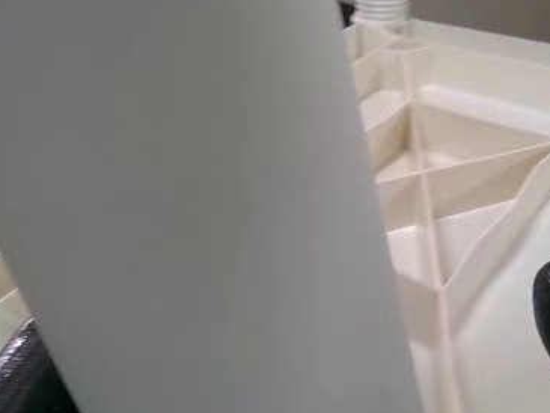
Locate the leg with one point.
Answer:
(174,223)

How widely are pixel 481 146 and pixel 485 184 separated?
7.0 centimetres

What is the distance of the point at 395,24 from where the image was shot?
1.661ft

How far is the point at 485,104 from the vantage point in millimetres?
439

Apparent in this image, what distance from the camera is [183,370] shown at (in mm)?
59

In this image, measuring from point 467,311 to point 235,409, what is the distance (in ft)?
0.73

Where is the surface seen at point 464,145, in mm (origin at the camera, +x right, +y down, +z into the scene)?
(129, -42, 410)

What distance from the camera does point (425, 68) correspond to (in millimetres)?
480

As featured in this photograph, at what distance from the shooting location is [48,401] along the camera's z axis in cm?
6.5

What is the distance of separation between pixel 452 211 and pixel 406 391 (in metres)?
0.28

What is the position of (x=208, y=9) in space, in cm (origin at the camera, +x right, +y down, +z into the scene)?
(-0.6, -1.7, 5.3)

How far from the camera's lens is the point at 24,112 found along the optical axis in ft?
0.18

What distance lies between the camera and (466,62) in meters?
0.46

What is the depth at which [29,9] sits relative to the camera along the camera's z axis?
0.05 meters

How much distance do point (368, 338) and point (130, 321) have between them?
0.02 meters
